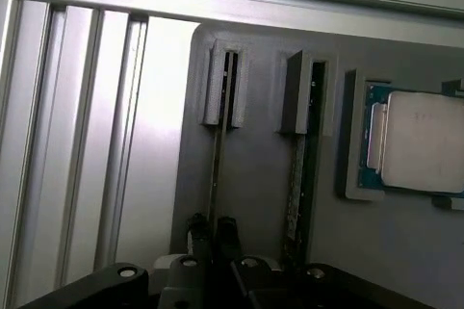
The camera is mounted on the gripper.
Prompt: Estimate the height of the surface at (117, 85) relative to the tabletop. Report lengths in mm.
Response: 0 millimeters

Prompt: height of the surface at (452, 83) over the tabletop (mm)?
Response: 16 millimeters

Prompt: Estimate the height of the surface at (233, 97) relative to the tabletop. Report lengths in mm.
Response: 27 millimeters

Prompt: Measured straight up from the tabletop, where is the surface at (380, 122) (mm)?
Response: 22 millimeters

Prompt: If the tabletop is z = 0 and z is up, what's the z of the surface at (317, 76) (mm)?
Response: 28 millimeters

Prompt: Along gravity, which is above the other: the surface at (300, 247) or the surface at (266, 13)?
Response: the surface at (300, 247)

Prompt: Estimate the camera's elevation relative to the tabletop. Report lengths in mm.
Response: 182 millimeters

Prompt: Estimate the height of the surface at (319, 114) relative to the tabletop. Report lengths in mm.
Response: 33 millimeters

